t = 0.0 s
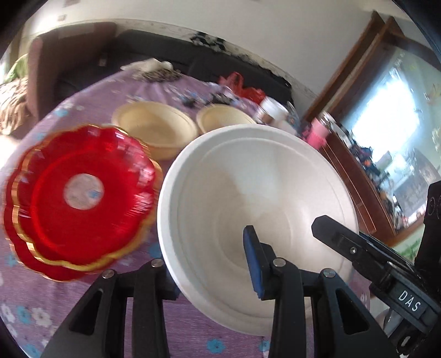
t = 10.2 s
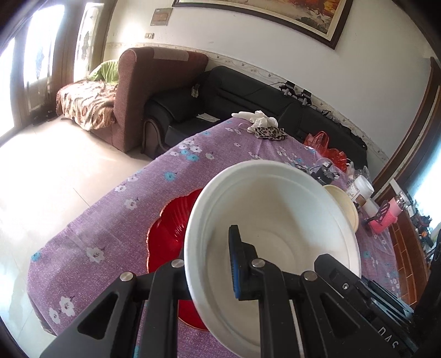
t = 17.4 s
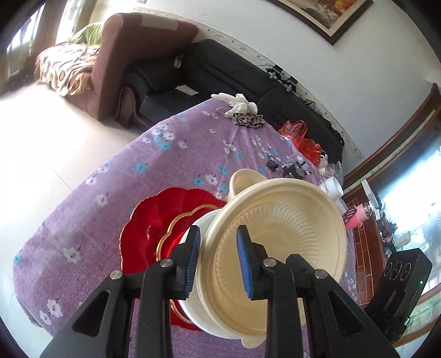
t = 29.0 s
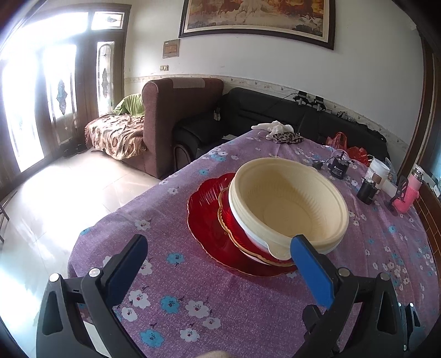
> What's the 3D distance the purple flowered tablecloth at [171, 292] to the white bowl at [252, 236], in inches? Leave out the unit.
4.6
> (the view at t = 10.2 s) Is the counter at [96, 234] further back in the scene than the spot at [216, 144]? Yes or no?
no
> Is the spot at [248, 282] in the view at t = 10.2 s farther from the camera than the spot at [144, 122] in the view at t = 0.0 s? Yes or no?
no
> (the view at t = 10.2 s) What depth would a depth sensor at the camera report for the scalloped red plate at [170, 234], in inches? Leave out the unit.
7.4
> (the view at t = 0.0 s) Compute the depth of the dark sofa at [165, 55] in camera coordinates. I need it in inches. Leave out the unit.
41.1
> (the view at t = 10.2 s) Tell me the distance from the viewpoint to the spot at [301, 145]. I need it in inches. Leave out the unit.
25.7
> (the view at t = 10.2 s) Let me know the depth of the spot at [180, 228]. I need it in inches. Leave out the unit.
7.9
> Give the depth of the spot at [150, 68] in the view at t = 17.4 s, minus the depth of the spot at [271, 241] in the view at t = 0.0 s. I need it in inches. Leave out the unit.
31.8
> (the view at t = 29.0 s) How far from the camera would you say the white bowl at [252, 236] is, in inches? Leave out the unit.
5.6
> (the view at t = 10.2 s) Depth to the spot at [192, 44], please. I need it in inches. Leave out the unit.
55.5
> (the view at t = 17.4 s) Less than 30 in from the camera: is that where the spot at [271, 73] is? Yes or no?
no
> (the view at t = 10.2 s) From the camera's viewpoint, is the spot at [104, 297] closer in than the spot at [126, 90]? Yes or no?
yes
